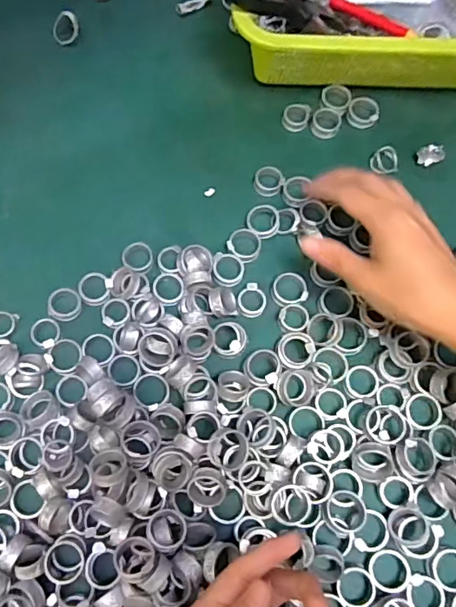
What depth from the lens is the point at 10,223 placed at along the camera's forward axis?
1.336ft

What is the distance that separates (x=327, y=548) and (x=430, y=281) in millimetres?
183

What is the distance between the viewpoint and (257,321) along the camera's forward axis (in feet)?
1.323

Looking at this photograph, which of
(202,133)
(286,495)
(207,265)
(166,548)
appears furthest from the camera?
(202,133)

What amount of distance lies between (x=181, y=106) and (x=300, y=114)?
10.6 cm

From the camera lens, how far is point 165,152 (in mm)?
446

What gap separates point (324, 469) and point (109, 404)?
15.3cm

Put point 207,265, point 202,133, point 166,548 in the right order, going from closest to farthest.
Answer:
1. point 166,548
2. point 207,265
3. point 202,133

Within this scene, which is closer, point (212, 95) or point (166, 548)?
point (166, 548)

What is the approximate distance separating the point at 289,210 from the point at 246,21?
146 millimetres

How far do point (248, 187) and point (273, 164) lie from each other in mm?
31

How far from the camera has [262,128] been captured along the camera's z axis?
0.466 meters

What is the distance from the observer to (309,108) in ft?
1.524

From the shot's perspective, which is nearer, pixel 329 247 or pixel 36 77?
pixel 329 247

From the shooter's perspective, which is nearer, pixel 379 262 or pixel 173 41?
pixel 379 262

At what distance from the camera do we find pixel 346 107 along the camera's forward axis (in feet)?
1.554

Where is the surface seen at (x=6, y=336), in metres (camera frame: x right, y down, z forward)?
(-0.168, 0.025, 0.368)

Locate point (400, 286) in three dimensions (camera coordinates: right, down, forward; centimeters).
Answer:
(10.3, -0.9, 32.1)

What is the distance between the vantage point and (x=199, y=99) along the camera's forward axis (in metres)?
0.475

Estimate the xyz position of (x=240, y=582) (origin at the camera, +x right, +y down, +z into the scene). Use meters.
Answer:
(0.006, 0.152, 0.266)

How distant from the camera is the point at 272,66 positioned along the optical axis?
464 millimetres

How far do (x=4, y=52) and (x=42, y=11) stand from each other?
2.19 inches

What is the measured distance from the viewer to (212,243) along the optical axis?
422 millimetres
